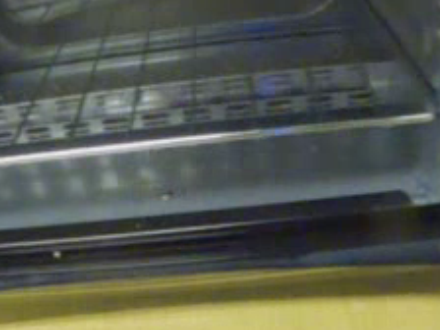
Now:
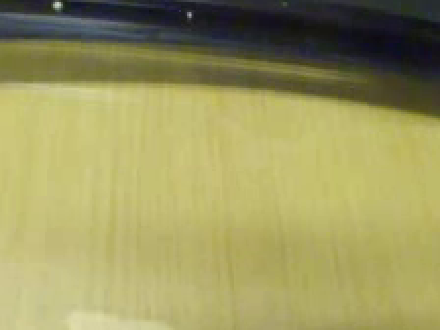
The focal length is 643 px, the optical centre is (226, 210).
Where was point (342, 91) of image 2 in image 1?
[241, 288]
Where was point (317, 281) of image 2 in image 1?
out of view
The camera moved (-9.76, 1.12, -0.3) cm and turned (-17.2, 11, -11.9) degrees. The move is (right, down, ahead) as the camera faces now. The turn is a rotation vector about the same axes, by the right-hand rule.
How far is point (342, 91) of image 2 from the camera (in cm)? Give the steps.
Same point in image 1: (241, 288)
Lens distortion: too large to triangulate
Depth by eye ≈ 27.7 cm
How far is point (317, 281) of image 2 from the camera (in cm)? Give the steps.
Same point in image 1: out of view, so can't triangulate
Depth by eye ≈ 21.1 cm
